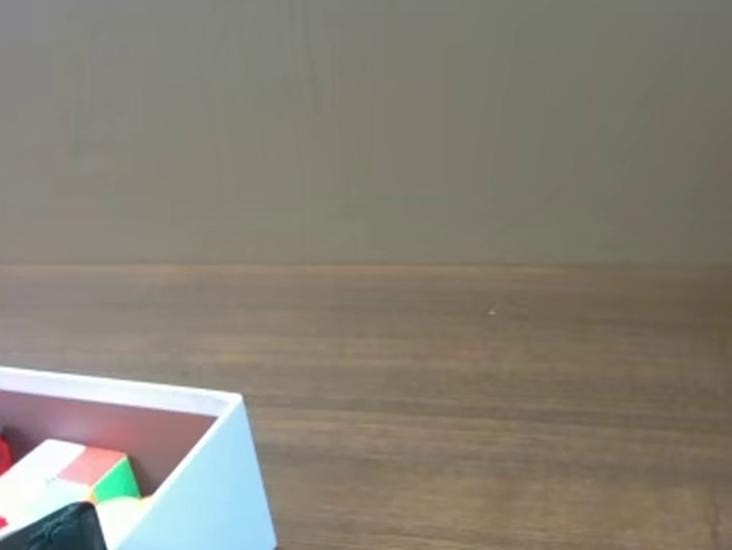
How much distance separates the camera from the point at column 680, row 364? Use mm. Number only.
447
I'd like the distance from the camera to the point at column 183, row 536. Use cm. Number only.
27
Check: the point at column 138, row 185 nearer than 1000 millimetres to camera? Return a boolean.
true
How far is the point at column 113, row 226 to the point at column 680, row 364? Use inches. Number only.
21
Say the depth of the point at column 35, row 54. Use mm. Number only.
647
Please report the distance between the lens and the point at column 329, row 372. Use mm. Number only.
493
